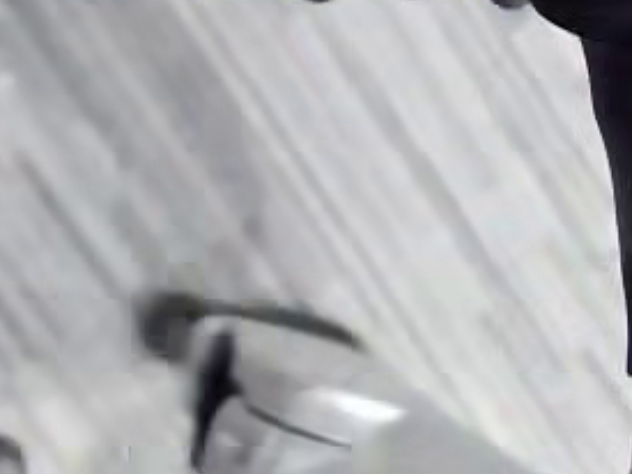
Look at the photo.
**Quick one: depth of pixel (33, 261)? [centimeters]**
Around 54.0 centimeters

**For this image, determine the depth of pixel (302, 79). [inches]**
Around 23.0 inches

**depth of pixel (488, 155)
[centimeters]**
Around 62.4 centimeters

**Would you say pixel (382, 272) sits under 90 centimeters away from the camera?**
Yes

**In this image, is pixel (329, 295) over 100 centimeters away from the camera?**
No

